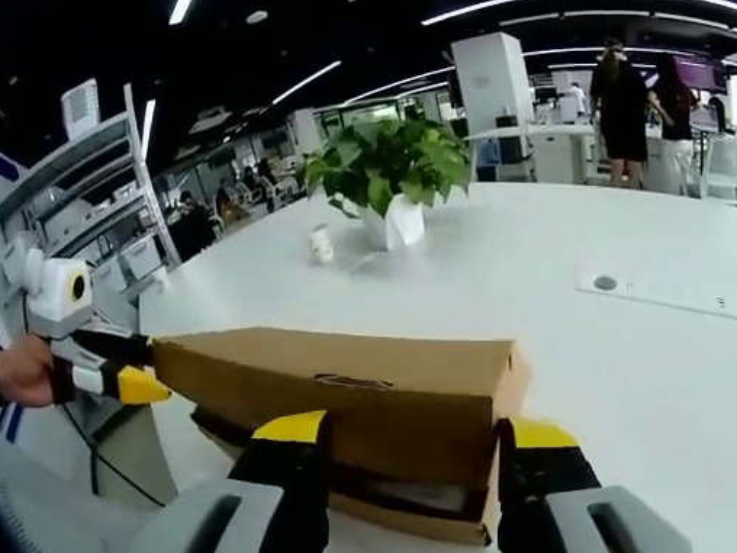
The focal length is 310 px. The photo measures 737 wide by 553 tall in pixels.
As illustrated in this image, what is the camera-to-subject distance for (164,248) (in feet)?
6.274

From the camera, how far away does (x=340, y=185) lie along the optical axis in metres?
0.620

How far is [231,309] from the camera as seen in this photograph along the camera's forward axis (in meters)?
0.676

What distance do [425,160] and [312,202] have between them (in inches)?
43.06

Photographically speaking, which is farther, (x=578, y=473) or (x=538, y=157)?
(x=538, y=157)

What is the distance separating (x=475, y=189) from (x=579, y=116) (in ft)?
15.825

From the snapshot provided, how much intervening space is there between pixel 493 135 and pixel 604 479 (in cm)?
377.4

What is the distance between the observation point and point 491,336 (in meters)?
0.367

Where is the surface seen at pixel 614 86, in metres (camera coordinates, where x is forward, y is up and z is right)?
(1.485, 1.545, 1.880)

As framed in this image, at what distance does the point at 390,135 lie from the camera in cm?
55.0

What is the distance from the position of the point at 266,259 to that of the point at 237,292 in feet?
0.678

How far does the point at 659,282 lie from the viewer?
315 millimetres

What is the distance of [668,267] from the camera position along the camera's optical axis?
329 mm

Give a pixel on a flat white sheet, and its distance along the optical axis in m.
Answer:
(657, 292), 0.301 m

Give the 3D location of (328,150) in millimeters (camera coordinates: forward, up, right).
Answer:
(626, 273, -93)

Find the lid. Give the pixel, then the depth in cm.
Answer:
(343, 379), 11.9 cm

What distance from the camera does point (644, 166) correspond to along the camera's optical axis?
1.673 meters

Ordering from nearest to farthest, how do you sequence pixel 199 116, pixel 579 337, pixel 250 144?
1. pixel 579 337
2. pixel 199 116
3. pixel 250 144

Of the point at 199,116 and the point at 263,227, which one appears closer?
the point at 263,227
